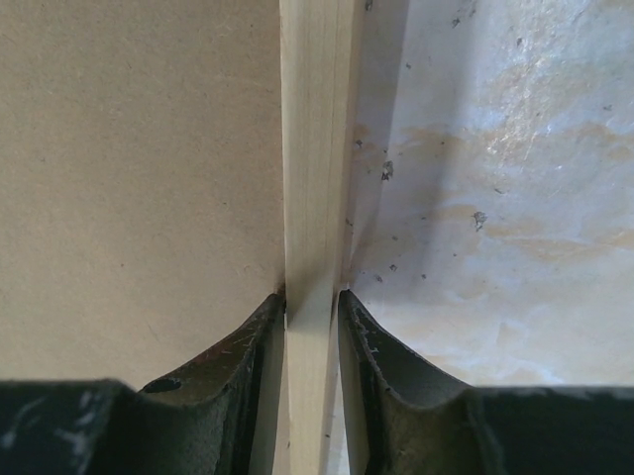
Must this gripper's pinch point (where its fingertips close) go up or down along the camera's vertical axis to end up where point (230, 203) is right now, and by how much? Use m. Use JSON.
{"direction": "up", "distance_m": 0.032}

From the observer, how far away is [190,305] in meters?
0.167

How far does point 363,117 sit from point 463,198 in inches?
1.42

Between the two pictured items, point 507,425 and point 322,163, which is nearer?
point 507,425

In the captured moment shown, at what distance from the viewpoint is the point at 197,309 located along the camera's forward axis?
0.168m

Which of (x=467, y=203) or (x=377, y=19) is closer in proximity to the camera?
(x=377, y=19)

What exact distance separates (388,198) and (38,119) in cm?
10.6

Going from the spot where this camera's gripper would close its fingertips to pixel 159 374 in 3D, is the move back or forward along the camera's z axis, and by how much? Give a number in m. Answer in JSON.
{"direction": "forward", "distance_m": 0.059}

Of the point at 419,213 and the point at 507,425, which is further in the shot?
the point at 419,213

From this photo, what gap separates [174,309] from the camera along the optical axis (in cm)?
17.1

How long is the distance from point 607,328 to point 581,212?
0.157 feet

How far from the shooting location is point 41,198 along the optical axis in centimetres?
14.8

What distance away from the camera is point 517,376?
15.9 centimetres

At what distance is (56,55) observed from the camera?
113 millimetres

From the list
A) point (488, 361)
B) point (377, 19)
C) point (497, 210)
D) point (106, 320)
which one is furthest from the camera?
point (106, 320)

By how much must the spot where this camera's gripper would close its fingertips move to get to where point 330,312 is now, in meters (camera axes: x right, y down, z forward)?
(0.007, 0.004, -0.005)

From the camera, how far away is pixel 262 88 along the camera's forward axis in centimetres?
10.7

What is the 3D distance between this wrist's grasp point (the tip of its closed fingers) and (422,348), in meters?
0.049

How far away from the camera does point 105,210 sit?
0.145m

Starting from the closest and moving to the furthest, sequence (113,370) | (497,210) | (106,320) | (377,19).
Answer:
(377,19) < (497,210) < (106,320) < (113,370)

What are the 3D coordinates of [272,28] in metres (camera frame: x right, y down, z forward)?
(-0.010, -0.048, 0.098)

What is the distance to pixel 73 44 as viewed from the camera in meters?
0.109

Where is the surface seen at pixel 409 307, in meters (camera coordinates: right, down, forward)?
(0.033, 0.024, 0.150)

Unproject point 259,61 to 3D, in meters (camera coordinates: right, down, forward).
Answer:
(-0.014, -0.042, 0.103)

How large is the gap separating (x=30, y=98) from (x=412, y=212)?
4.53 inches

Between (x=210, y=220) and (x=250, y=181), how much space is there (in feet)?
0.072

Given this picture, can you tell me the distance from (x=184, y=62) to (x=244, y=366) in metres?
0.075
